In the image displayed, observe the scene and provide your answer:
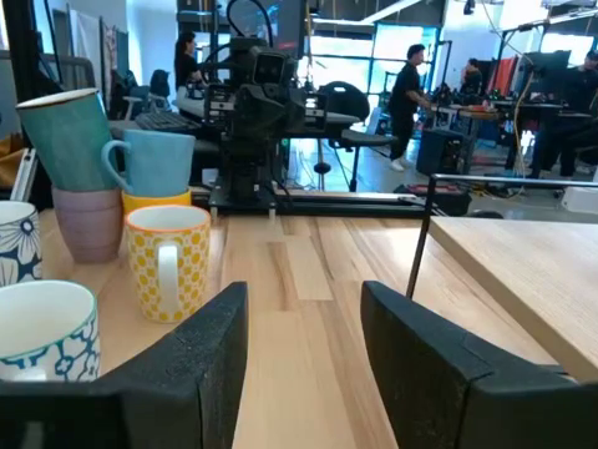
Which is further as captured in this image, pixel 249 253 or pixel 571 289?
pixel 249 253

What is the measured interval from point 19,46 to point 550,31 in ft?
18.65

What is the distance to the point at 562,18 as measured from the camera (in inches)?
182.09

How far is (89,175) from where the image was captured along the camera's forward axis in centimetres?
46.4

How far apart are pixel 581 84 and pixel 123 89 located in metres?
5.16

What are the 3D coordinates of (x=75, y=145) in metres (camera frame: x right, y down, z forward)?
(-0.257, -0.091, 0.442)

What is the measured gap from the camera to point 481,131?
5142mm

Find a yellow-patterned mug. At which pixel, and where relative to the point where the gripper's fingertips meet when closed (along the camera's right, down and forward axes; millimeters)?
[168, 260], offset (-119, 13, 244)

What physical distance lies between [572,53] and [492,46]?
82.6 cm

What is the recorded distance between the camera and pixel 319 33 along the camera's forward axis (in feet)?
16.23

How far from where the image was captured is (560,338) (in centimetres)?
18.6

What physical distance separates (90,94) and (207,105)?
0.477 feet

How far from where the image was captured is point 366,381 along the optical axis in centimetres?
35.8

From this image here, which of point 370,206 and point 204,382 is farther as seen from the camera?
point 370,206

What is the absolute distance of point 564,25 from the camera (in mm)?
4746

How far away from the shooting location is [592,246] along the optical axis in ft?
0.95

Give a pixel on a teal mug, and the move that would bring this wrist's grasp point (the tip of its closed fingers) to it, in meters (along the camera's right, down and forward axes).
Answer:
(69,137), offset (-0.261, -0.117, 0.325)

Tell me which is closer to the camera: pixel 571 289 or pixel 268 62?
pixel 571 289

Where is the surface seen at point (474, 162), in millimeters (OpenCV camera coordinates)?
(2123, -752, 5086)
